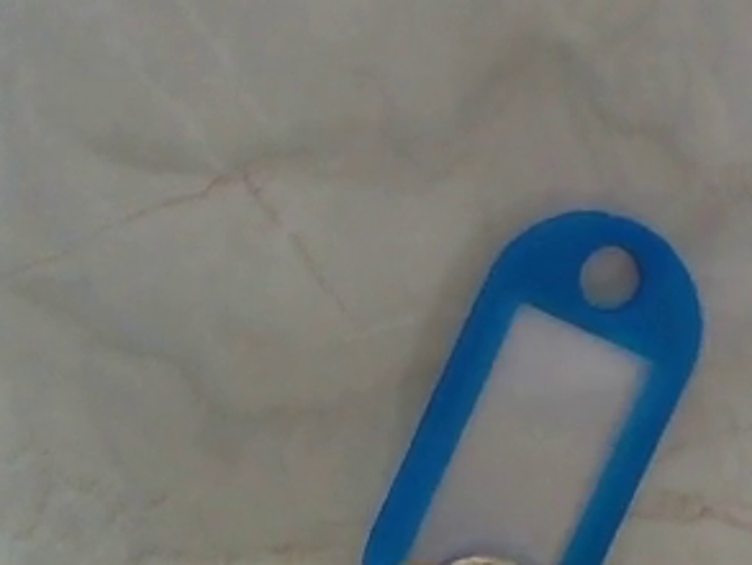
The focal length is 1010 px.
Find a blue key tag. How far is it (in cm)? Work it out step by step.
Position in the image: (535, 427)
Opposite edges: (446, 373), (646, 465)
Span in pixels = √((646 − 446)² + (465 − 373)²) = 220 px
Actual span ≈ 2.2 cm
Distance from the camera = focal length × actual span / span in pixels = 1010 × 2.2 / 220 = 10.1 cm
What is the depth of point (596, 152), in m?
0.098
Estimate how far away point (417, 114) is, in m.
0.098
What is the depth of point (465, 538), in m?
0.103
